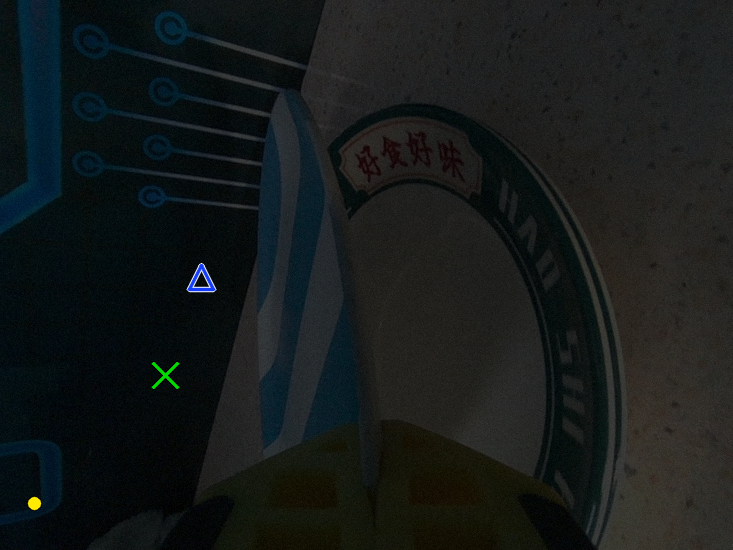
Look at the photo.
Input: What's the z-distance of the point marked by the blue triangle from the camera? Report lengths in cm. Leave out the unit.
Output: 37.0
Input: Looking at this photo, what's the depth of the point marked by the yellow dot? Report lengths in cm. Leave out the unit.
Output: 45.5
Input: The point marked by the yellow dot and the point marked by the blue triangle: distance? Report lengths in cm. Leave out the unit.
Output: 31.8
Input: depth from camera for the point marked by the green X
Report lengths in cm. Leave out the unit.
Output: 42.0
